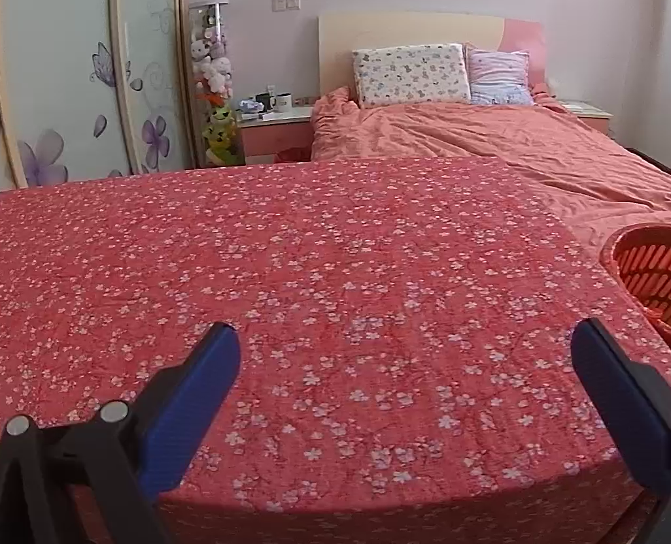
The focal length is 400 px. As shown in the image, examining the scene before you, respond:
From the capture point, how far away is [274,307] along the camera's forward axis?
0.369m

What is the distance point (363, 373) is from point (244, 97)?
2327 mm

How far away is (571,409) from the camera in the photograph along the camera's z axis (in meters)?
0.241

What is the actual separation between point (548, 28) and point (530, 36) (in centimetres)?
20.9

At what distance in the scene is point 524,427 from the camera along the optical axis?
240 millimetres

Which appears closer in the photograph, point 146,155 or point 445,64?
point 146,155

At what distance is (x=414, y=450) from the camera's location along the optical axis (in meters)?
0.241

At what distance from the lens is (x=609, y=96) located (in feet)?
7.524

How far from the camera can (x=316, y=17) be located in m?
2.013

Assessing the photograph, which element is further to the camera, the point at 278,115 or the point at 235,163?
the point at 235,163

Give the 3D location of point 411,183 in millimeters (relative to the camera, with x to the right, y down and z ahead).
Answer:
(111, -130, 574)

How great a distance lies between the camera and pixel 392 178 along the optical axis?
23.13 inches

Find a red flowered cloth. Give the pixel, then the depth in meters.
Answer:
[293, 286], 0.394 meters

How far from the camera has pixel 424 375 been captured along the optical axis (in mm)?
291

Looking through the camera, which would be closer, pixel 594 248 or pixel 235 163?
pixel 594 248

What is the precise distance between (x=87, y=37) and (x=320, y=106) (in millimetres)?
1250

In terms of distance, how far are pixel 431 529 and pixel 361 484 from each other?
7.1 centimetres

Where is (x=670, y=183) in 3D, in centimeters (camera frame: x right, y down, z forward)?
(122.9, -29.6, 108.5)
